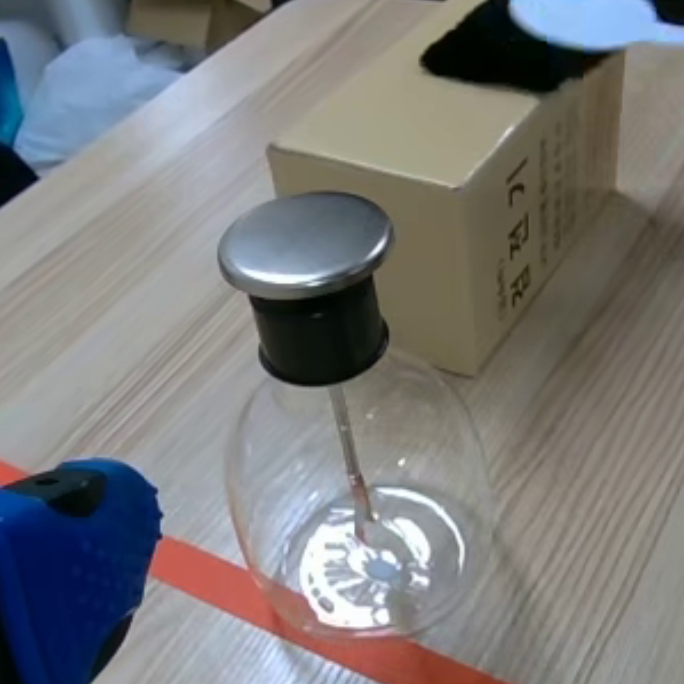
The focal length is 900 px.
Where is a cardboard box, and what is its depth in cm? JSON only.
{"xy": [458, 124], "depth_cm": 38.0}
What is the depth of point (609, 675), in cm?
32.1
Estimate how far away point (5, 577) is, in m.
0.085
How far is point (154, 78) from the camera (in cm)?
206.4
